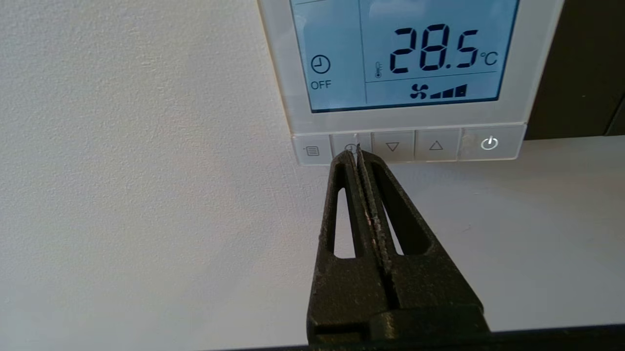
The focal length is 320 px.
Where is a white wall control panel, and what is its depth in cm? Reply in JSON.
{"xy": [283, 72], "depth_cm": 11.0}
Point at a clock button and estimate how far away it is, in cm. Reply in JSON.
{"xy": [349, 144], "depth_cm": 12.5}
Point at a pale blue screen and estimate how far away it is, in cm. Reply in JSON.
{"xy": [342, 29], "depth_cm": 9.9}
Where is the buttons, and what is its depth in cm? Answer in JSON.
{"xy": [434, 146], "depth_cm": 12.1}
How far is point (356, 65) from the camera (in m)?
0.10
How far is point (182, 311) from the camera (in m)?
0.24
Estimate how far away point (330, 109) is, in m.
0.12
